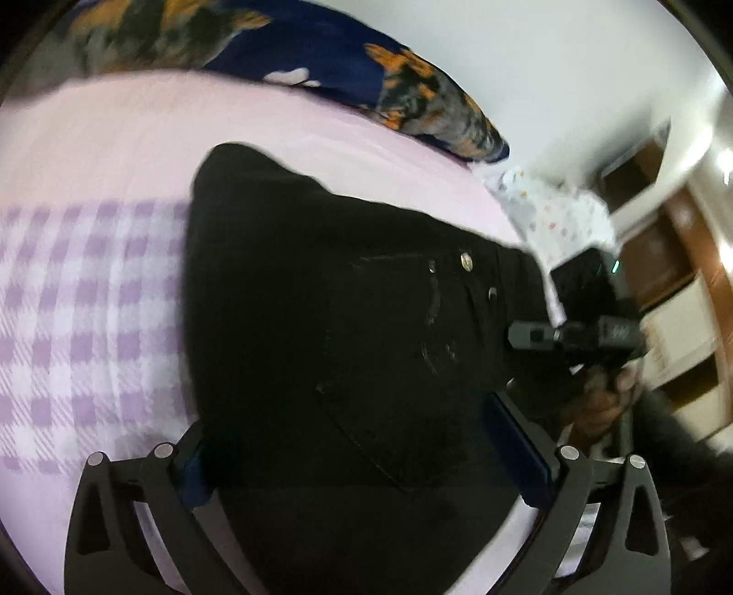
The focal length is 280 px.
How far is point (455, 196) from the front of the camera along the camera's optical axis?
0.409 metres

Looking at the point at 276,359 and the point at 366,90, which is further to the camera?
the point at 366,90

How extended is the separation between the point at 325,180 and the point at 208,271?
0.159 meters

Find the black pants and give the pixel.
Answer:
(330, 330)

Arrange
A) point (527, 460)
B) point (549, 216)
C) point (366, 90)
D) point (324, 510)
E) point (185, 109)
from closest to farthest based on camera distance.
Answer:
point (527, 460), point (324, 510), point (185, 109), point (366, 90), point (549, 216)

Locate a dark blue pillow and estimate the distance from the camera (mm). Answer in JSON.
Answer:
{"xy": [321, 69], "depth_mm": 244}

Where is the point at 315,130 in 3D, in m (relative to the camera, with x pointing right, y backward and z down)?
(-0.056, -0.258, -0.194)

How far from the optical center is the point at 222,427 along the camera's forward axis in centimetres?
9.0

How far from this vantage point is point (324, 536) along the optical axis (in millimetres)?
91

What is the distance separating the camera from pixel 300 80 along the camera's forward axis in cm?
25.4

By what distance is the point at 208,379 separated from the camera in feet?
0.308

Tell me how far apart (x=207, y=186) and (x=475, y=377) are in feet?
0.628

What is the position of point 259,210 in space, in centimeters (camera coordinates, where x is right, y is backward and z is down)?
(-5.1, -12.2, -4.7)

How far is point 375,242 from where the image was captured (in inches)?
6.00

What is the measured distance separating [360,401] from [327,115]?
333 mm

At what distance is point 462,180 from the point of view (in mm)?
486

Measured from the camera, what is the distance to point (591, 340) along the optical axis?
6.04 inches

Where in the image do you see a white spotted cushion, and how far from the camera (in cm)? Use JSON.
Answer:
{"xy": [559, 215], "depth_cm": 84.4}

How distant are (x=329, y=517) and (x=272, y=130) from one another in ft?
0.966

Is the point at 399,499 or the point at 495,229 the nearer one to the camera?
the point at 399,499
